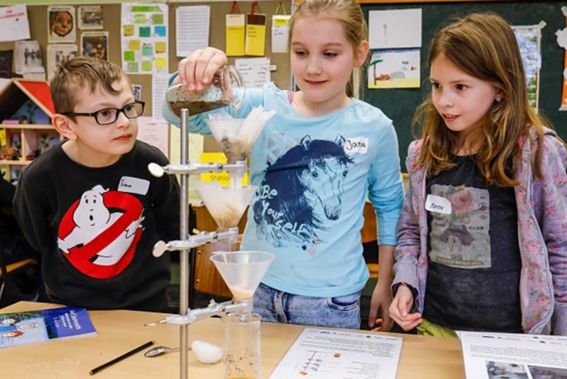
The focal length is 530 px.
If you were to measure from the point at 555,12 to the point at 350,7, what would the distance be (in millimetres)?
2535

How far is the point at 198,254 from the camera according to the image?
7.10 ft

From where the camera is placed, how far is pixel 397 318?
4.27 ft

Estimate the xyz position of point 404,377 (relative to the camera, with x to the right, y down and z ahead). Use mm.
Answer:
(240, 372, 1048)

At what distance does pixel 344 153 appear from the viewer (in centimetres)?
142

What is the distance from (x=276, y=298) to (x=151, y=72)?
112 inches

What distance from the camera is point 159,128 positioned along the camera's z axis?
3872mm

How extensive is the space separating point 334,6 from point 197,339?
91cm

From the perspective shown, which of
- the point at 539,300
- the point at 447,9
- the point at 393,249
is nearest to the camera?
the point at 539,300

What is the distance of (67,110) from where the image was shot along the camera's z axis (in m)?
1.48

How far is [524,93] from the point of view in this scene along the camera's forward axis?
53.5 inches

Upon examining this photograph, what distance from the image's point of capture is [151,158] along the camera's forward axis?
1.63m

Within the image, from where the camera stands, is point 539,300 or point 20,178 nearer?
point 539,300

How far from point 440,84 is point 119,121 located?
872 mm

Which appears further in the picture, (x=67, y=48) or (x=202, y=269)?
(x=67, y=48)

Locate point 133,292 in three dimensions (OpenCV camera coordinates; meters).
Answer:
(-0.45, 0.31, 1.60)

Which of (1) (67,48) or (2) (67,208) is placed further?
(1) (67,48)

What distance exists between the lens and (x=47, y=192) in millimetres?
1538

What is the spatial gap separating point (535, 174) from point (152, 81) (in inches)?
122

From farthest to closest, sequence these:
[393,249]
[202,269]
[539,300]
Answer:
[202,269]
[393,249]
[539,300]

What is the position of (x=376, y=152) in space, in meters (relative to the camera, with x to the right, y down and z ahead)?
(0.26, -0.10, 1.45)

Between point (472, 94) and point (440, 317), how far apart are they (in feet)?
1.95

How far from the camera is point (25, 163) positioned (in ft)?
12.2
